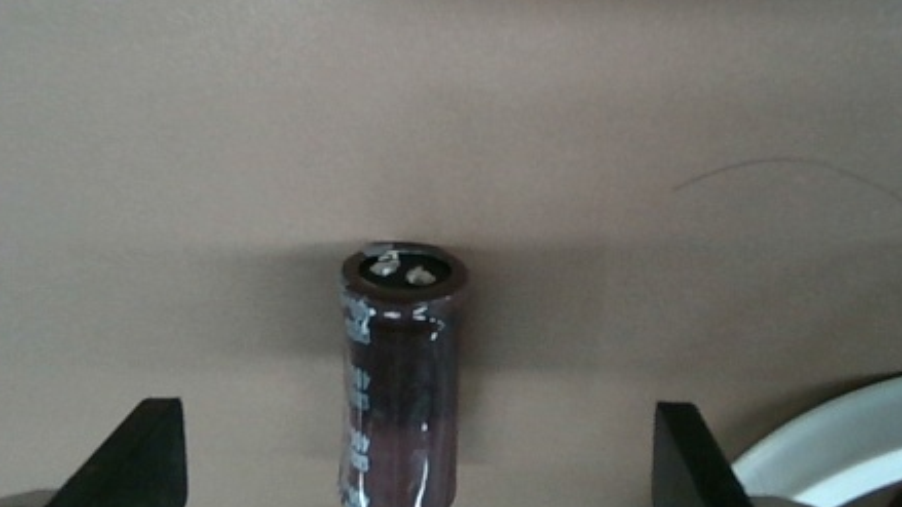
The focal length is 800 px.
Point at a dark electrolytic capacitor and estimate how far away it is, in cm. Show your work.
Pixel: (401, 382)
Opposite edges: (347, 385), (458, 386)
Size in the image = √((458 - 347)² + (386 - 385)²) = 111 px
Real size ≈ 2.5 cm
Distance = focal length · real size / size in the image = 800 · 2.5 / 111 = 18.0 cm
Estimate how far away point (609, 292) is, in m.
0.20
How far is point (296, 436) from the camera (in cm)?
21.4
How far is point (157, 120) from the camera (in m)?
0.19
